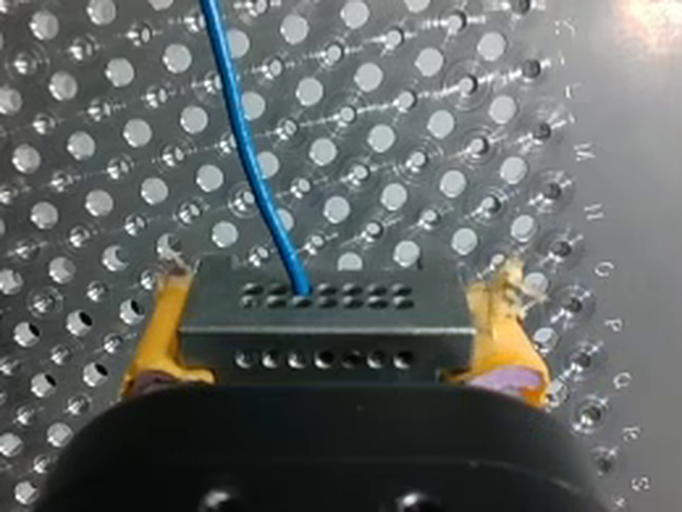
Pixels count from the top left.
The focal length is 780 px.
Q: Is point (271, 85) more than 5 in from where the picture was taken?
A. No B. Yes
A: B.
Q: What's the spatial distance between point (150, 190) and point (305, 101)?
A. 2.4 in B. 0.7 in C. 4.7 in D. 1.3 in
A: A.
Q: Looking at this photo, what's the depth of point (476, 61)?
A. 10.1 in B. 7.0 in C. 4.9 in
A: A.
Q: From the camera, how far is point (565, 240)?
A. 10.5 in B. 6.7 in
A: A.
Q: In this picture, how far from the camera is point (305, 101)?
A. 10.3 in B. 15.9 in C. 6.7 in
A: A.
